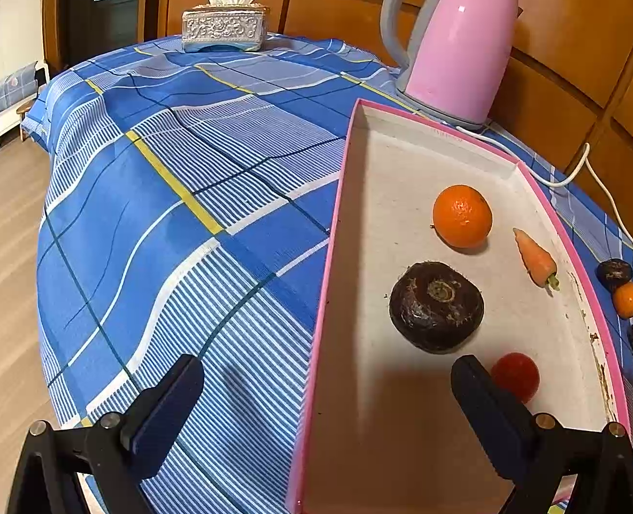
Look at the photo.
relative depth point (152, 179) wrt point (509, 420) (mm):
113
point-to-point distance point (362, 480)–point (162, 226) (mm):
161
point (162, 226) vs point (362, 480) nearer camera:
point (362, 480)
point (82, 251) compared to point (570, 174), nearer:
point (82, 251)
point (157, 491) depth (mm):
87
